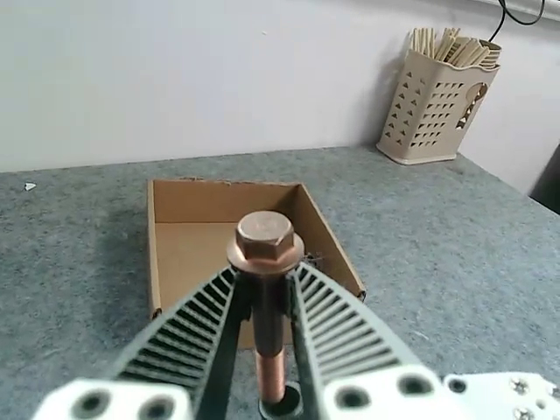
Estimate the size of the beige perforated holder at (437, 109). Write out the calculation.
Physical size ≈ 15.4 cm
Edges: (419, 163), (451, 65)
Size in pixels = √((451 - 419)² + (163 - 65)²) = 103 px
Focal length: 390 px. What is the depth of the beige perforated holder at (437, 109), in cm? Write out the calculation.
Distance from the camera = focal length × physical size / size in pixels = 390 × 15.4 / 103 = 58.3 cm
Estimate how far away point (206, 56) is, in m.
0.437
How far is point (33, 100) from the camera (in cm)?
37.8
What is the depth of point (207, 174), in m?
0.476
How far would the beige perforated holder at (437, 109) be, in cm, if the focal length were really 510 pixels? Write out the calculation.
Distance from the camera = focal length × physical size / size in pixels = 510 × 15.4 / 103 = 76.3 cm
